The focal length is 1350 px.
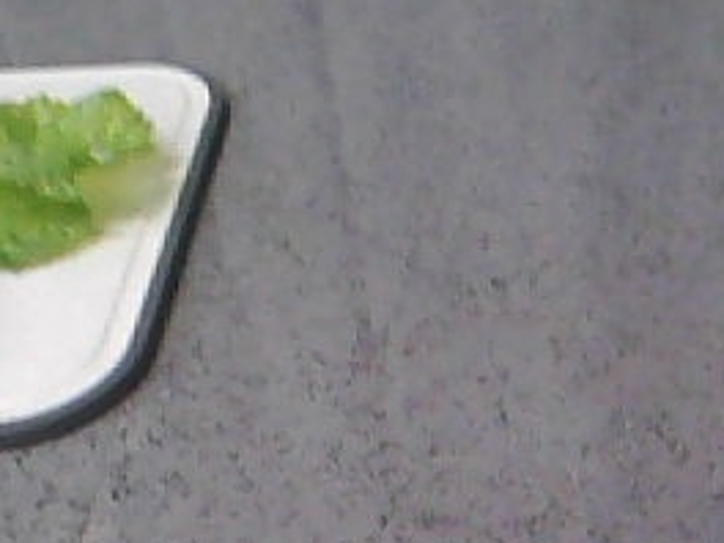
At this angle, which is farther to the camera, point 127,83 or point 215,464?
point 127,83

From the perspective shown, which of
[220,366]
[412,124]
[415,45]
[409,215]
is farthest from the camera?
[415,45]

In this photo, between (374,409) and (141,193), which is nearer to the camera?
(374,409)

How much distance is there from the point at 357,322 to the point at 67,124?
0.479 feet

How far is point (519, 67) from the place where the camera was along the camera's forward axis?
60.1cm

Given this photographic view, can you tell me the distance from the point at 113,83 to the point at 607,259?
24.9 cm

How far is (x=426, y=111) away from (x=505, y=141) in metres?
0.04

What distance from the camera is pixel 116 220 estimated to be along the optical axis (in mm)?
521

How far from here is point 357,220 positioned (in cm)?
51.7

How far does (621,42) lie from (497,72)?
60 mm

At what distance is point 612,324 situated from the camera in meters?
0.45

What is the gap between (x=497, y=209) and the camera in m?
0.51

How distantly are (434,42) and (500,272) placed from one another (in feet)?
0.59

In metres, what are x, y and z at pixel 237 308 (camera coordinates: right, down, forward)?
(-0.044, 0.013, 0.482)

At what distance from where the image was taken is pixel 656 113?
55.7cm

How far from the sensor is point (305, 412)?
43.5 centimetres

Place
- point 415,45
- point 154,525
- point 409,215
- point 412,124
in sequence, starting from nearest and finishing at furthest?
point 154,525 < point 409,215 < point 412,124 < point 415,45

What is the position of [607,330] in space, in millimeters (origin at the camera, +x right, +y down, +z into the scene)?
(83, 20, 450)

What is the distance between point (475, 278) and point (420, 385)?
0.06 meters

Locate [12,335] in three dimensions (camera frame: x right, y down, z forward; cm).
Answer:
(-11.9, 2.2, 47.3)

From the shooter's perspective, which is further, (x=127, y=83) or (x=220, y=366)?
(x=127, y=83)

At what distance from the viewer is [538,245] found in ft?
1.62

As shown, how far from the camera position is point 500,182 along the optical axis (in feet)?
1.74
